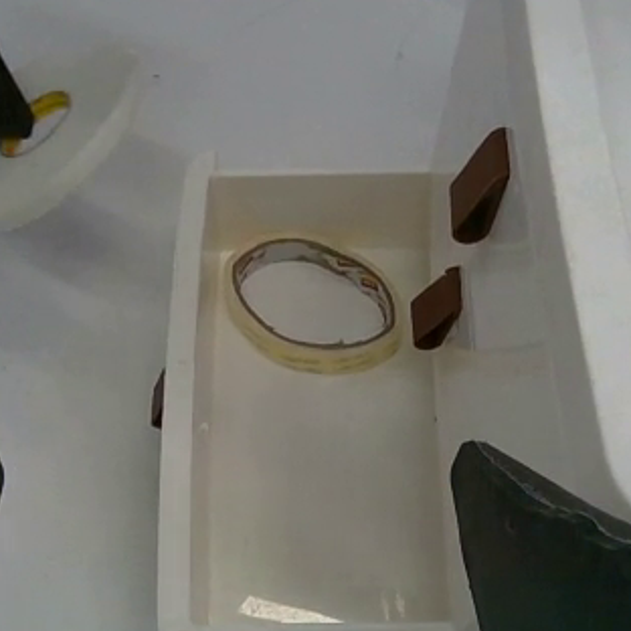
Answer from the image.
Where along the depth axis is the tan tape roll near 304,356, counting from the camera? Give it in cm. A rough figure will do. ~45 cm
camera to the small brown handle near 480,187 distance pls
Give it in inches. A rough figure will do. ~10 in
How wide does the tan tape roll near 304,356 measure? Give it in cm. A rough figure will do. ~10 cm
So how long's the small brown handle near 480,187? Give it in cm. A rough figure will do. ~4 cm
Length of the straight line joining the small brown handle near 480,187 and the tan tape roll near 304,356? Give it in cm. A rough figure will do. ~21 cm
